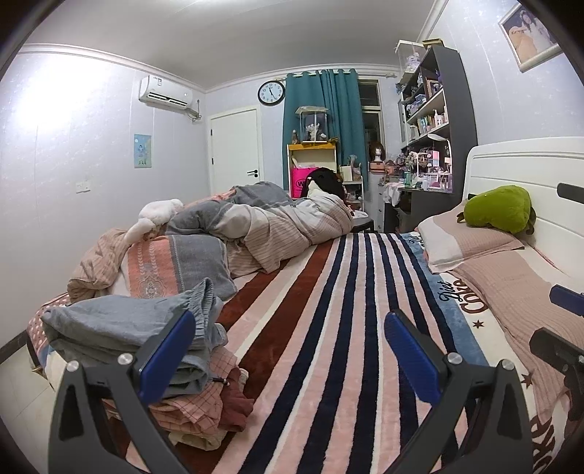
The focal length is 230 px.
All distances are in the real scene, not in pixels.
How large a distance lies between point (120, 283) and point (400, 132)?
3.258 m

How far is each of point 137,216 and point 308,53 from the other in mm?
2945

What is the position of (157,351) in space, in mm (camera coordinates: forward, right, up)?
(76, -58, -46)

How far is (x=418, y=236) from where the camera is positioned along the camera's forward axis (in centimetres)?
118.7

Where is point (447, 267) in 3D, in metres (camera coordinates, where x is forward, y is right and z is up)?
(0.722, 0.617, -0.087)

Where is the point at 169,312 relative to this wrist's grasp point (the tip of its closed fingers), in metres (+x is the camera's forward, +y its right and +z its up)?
(0.161, -0.182, -0.067)

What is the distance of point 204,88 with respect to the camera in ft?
9.373

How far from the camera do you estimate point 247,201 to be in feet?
3.249

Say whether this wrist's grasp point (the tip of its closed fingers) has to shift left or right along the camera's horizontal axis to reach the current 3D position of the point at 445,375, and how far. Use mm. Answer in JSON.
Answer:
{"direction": "right", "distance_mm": 59}

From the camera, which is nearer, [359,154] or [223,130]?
[359,154]

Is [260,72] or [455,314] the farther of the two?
[260,72]

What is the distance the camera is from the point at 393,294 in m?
0.646

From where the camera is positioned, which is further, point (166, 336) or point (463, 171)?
point (463, 171)

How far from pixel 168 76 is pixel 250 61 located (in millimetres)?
1161

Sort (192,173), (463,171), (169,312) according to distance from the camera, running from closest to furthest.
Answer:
(169,312) → (463,171) → (192,173)

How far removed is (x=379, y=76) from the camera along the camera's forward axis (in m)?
2.329

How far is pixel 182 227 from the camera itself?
70.5 centimetres

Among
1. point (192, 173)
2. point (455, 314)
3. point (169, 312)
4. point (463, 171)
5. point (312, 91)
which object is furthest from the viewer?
point (192, 173)

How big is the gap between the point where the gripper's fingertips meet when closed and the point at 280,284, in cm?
63.6

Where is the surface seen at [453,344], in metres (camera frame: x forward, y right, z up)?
(0.379, 0.377, -0.230)

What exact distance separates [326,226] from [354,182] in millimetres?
1805

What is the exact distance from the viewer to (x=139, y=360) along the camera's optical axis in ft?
0.220

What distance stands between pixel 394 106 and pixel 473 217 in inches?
100.02

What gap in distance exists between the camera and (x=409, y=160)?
2.144m

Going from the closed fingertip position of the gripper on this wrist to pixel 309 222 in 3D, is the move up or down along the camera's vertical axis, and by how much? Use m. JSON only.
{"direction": "up", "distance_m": 0.144}

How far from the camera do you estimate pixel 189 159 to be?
290.3 cm

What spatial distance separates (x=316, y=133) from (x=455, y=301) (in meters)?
2.632
